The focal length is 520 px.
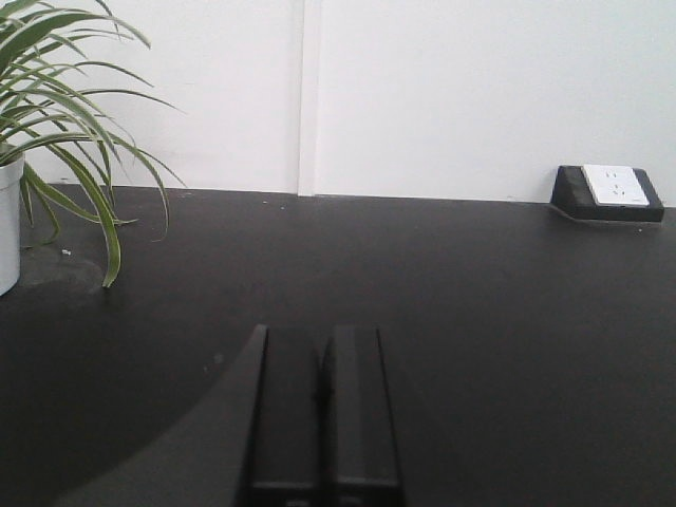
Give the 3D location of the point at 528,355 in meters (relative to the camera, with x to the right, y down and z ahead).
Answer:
(0.180, 0.113, 0.464)

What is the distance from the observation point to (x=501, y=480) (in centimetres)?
32.8

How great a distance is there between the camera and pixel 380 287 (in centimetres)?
57.4

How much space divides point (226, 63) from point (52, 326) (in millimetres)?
502

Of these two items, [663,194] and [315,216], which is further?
[663,194]

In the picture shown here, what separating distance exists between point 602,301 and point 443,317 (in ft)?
0.636

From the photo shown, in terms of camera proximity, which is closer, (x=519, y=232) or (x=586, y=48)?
(x=519, y=232)

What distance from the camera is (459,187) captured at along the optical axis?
35.74 inches

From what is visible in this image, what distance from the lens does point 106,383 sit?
0.396m

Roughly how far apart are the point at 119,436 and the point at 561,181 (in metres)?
0.797

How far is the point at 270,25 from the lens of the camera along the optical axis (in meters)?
0.802

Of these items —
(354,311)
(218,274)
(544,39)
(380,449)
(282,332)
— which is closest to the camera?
(380,449)

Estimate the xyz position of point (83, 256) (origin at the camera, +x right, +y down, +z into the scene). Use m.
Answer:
(-0.283, 0.033, 0.612)

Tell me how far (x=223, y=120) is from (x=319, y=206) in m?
0.211

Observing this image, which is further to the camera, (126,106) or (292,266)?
(126,106)

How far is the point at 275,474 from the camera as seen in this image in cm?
7.7

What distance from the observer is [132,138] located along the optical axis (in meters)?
0.853

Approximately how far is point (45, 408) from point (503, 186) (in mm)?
769

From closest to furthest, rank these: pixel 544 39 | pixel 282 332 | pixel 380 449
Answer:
pixel 380 449, pixel 282 332, pixel 544 39

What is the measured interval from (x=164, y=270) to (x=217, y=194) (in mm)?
297

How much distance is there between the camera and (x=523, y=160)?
895 mm

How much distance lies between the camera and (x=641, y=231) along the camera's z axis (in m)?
0.800

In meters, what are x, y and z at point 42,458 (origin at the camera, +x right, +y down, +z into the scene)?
(-0.175, 0.143, 0.324)
